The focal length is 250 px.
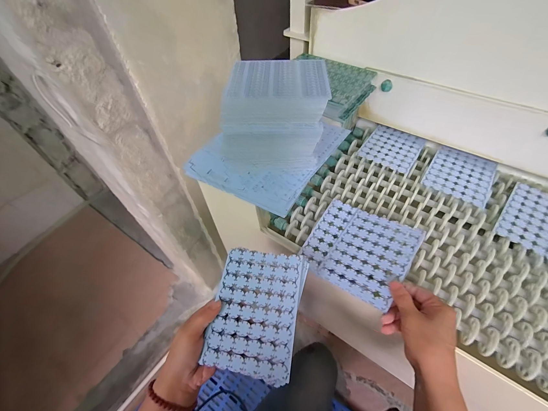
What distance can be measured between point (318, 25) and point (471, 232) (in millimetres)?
534

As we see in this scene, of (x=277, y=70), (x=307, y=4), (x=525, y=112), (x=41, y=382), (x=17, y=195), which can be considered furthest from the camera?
(x=17, y=195)

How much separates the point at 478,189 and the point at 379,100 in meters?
0.279

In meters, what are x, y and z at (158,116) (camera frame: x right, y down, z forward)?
(-0.282, -0.218, 0.625)

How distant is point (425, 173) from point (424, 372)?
387 millimetres

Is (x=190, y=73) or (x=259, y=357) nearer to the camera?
(x=259, y=357)

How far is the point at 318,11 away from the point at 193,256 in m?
0.876

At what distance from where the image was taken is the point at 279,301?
348mm

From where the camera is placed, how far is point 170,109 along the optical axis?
640mm

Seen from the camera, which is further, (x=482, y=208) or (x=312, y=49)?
(x=312, y=49)

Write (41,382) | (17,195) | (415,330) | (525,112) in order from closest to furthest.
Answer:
(415,330)
(525,112)
(41,382)
(17,195)

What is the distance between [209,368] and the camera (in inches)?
13.35

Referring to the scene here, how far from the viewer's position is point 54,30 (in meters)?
0.417

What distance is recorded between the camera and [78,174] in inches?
61.35

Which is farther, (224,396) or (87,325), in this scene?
(87,325)

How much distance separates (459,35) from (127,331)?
1.666 meters

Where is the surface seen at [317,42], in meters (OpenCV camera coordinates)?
(0.103, -0.380, 0.597)

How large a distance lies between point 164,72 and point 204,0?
0.198 meters

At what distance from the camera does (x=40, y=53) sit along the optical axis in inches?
16.81

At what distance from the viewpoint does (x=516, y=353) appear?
34.4 cm

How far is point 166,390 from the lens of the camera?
0.322 meters

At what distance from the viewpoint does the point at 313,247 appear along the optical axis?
443mm

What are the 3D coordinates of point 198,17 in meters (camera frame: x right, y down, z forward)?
(-0.176, -0.438, 0.596)
